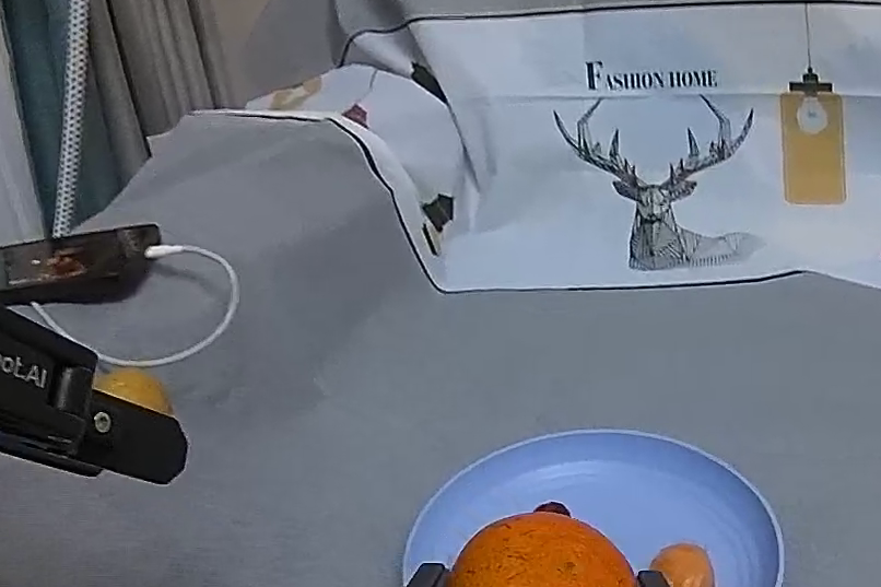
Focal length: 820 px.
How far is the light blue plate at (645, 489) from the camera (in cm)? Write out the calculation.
Actual span ≈ 19.4 cm
Opposite edges: (435, 494), (782, 541)
Span in pixels = √((782 − 435)² + (541 − 494)²) = 350 px
Depth = focal length × actual span / span in pixels = 820 × 19.4 / 350 = 45.5 cm
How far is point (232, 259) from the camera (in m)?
0.503
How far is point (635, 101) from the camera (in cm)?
75.4
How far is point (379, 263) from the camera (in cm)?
65.6
